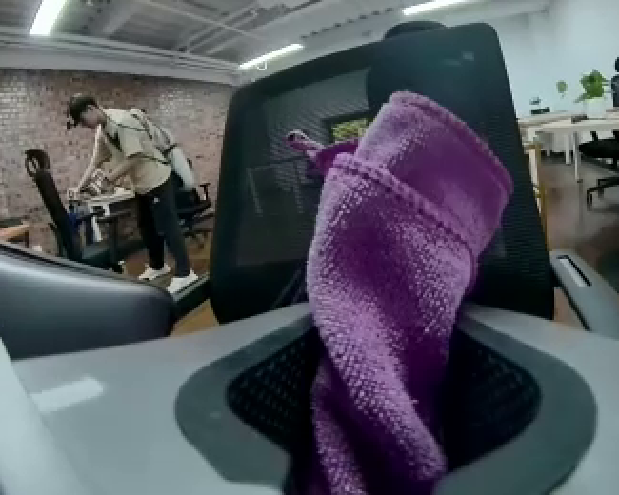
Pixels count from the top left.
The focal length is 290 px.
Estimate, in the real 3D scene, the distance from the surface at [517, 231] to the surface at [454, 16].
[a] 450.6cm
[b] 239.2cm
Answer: [a]
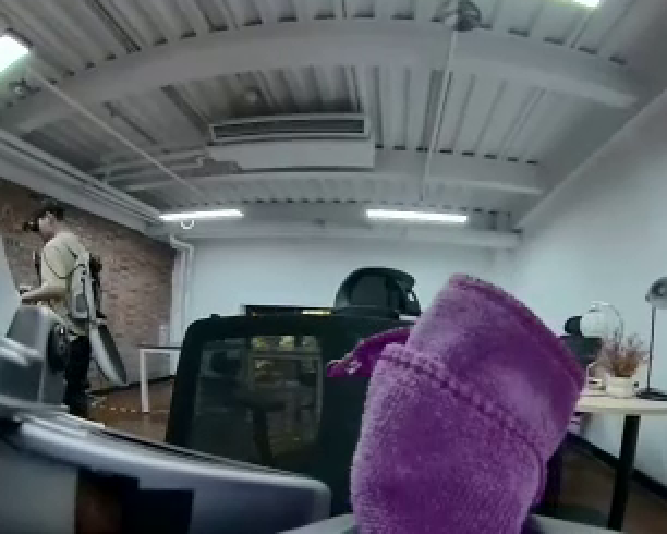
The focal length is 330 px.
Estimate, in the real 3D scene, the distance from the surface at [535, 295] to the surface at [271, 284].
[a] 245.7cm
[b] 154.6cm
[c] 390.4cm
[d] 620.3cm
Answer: [c]
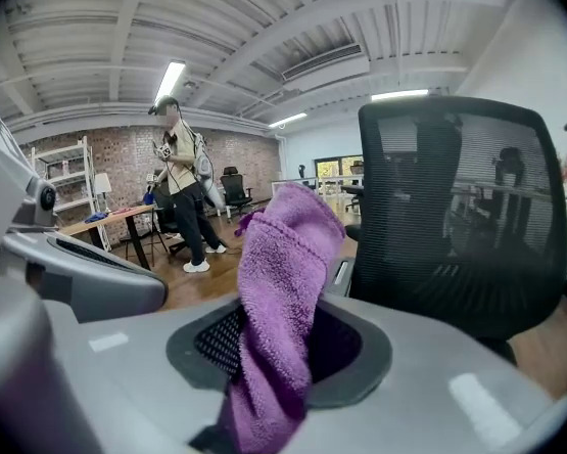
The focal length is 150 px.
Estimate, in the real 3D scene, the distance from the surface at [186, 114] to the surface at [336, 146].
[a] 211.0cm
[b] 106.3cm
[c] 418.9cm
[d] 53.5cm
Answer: [c]
